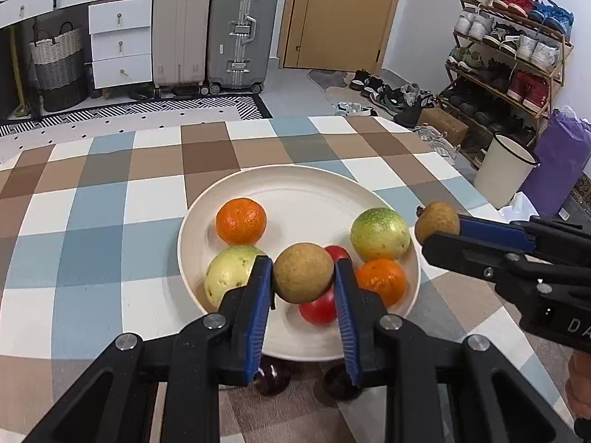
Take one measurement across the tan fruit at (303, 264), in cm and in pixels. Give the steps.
Actual size ~ 2.8 cm
Opposite edges: (303, 243), (303, 303)
Apparent size = 303 - 243 = 60 px
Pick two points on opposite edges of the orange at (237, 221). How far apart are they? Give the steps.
Actual size ~ 4.7 cm
Opposite edges: (216, 221), (266, 221)
Apparent size = 266 - 216 = 50 px
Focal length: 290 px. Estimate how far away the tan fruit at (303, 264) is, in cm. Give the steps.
Depth = focal length * actual size / apparent size = 290 * 2.8 / 60 = 13.5 cm
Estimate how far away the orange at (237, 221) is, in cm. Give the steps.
Depth = focal length * actual size / apparent size = 290 * 4.7 / 50 = 27.3 cm
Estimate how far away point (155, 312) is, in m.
0.210
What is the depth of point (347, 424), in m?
0.165
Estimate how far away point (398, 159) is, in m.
0.473
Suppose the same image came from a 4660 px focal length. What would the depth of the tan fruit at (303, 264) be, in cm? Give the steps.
Depth = focal length * actual size / apparent size = 4660 * 2.8 / 60 = 217.5 cm
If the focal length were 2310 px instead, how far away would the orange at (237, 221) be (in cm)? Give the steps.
Depth = focal length * actual size / apparent size = 2310 * 4.7 / 50 = 217.1 cm
